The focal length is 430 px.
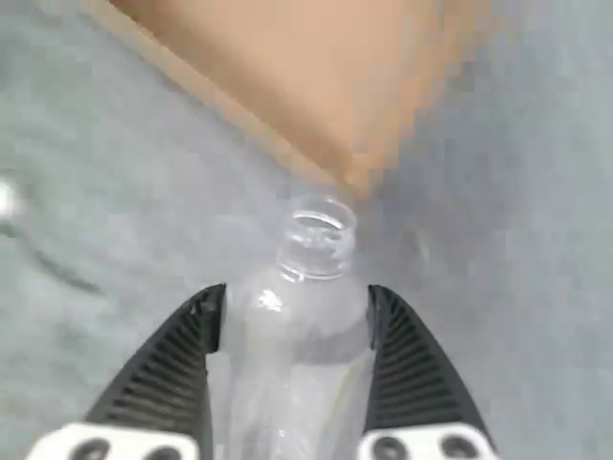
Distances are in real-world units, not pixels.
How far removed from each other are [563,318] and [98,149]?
284 mm

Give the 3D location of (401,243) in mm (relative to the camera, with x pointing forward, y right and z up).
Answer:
(249, 50, -8)

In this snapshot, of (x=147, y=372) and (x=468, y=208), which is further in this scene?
(x=468, y=208)

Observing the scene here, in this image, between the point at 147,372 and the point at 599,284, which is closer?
the point at 147,372

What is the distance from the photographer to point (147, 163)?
8.99 inches

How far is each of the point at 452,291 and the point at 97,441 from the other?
0.214 m

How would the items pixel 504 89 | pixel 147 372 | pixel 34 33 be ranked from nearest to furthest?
pixel 147 372 < pixel 34 33 < pixel 504 89

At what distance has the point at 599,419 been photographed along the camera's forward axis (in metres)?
0.275

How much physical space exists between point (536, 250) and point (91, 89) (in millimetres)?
267

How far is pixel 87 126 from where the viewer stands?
22.4 centimetres

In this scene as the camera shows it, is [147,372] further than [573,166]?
No

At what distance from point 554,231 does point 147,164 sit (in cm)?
24.0

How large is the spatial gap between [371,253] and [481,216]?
0.072 meters

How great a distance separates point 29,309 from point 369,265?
17.8 centimetres

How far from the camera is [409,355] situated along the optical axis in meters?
0.105

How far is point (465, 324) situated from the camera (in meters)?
0.255

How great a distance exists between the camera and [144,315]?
22.6cm

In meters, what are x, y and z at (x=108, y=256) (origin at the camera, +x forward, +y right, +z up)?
(0.223, -0.106, -0.013)

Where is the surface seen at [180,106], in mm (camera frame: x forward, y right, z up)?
(233, -72, 67)

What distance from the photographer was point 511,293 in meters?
0.259

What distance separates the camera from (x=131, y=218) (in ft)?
0.735

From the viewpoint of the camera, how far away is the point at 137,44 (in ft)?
0.751

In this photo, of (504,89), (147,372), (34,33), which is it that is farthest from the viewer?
(504,89)
